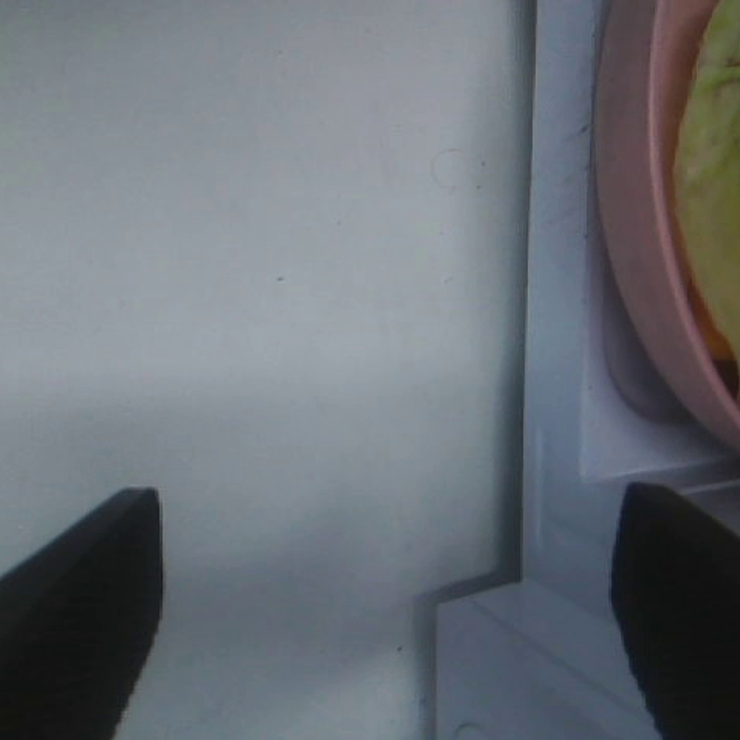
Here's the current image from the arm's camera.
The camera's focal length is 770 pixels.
In gripper-forward terms, how far away is the microwave near (533, 658) from the tips?
65 millimeters
In gripper-forward terms, how far away is the pink plate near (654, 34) from the tips?
110 millimeters
Whether the microwave near (533, 658) is to the gripper's right.
yes
Should you shift left or right to be lined up with the pink plate?
right
